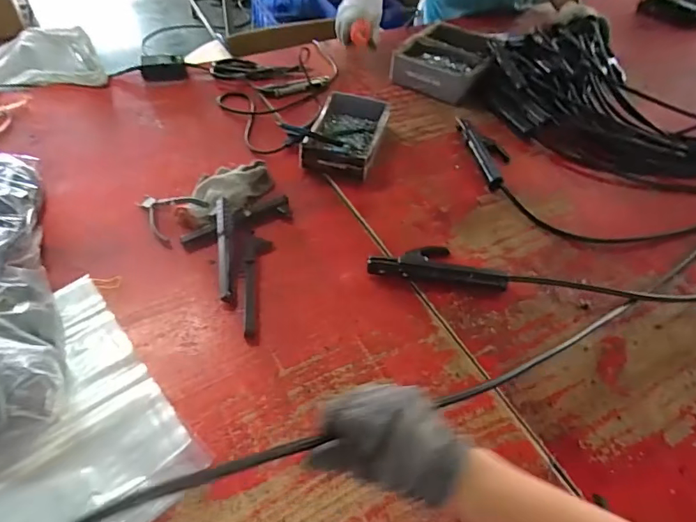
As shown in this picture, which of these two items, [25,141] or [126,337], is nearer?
[126,337]

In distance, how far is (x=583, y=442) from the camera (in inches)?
21.37

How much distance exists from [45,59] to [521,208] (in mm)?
1065

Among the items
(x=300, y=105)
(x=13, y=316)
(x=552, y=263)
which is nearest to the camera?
(x=13, y=316)

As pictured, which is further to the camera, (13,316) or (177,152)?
(177,152)

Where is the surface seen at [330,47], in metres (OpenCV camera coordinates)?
(-0.045, -0.545, 1.215)

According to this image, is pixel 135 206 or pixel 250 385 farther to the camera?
pixel 135 206

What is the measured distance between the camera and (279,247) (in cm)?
72.7

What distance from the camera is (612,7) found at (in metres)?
1.571

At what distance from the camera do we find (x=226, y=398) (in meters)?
0.564

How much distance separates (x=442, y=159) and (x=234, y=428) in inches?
23.76

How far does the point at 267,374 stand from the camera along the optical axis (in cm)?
58.8

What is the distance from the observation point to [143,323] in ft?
2.050

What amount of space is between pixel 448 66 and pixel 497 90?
0.126 metres

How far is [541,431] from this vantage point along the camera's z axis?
550 mm

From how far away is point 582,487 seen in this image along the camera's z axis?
51.4 centimetres

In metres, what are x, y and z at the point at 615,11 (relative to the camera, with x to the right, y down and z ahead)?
(0.876, -0.819, 1.560)

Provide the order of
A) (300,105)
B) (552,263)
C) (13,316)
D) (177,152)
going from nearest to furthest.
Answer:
(13,316) → (552,263) → (177,152) → (300,105)

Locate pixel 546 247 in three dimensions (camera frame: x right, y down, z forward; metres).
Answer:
(0.312, -0.021, 0.749)

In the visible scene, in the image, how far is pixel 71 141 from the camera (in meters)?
0.900

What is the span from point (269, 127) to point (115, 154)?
0.289m

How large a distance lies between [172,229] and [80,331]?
0.200m

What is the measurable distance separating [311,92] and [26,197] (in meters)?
0.572
